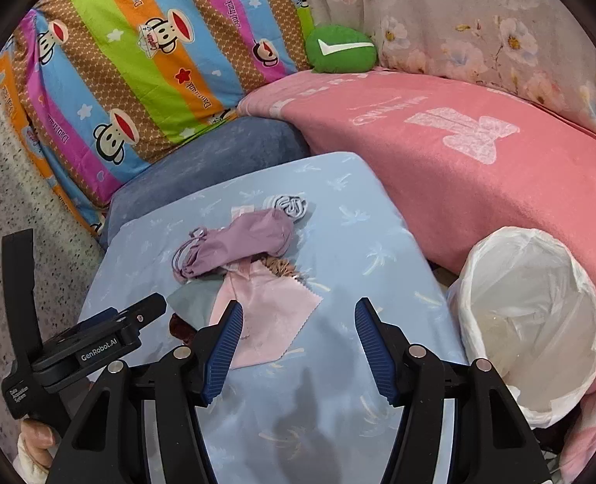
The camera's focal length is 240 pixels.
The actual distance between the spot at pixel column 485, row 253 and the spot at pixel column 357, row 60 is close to 1.11 m.
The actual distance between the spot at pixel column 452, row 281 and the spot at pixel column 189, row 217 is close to 0.56 m.
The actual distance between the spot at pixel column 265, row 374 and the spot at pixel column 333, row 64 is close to 1.24 m.
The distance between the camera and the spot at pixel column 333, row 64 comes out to 0.93 m.
